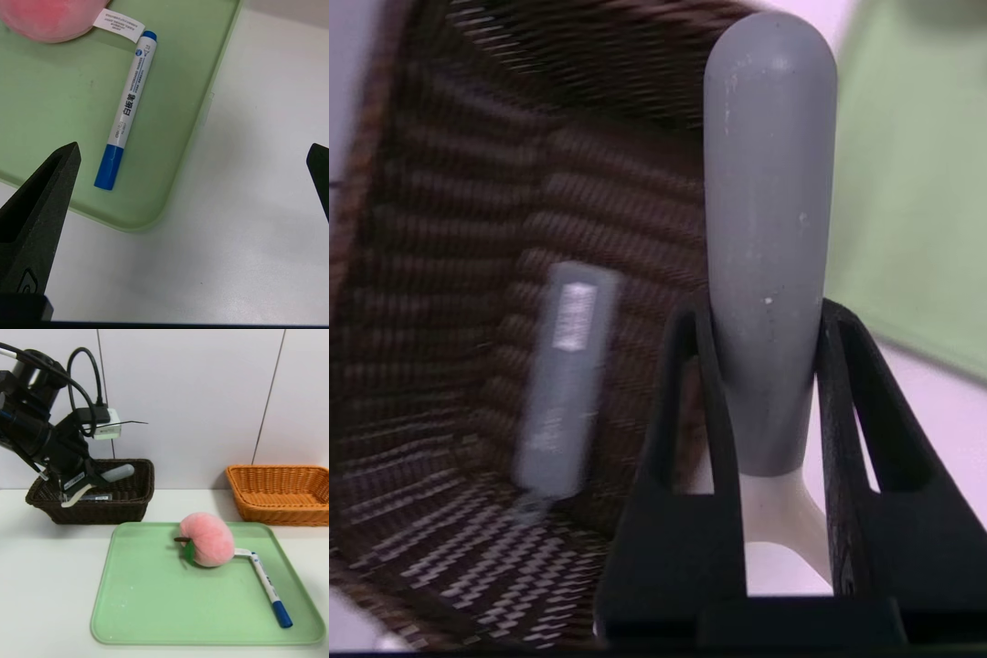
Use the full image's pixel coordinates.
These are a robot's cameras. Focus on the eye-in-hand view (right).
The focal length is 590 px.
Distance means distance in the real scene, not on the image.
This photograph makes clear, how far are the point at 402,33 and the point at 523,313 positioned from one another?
6.10 inches

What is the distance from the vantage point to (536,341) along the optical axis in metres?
0.36

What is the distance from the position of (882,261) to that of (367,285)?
0.25 metres

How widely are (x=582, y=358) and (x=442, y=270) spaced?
0.284 feet

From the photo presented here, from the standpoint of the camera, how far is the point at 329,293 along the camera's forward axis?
28.4 cm

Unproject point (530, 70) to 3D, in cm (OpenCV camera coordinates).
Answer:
(-6.4, -13.1, 30.7)

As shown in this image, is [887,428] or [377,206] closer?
[887,428]

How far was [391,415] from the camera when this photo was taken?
0.34m

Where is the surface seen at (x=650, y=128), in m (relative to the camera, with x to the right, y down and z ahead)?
(-0.003, -0.107, 0.318)

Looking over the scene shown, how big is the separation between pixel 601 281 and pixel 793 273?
204 millimetres

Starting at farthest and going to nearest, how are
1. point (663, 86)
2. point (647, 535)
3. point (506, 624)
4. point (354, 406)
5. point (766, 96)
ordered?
point (354, 406) > point (506, 624) > point (663, 86) > point (766, 96) > point (647, 535)

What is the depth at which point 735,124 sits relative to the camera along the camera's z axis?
11.7cm

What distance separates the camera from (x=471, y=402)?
0.37m

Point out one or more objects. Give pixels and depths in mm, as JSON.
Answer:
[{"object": "slim grey case", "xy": [563, 380], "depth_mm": 325}]

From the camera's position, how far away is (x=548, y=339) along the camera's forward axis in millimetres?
327

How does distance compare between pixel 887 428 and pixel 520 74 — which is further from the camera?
pixel 520 74

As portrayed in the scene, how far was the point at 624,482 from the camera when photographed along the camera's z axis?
337mm

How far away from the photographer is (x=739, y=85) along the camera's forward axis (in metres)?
0.11
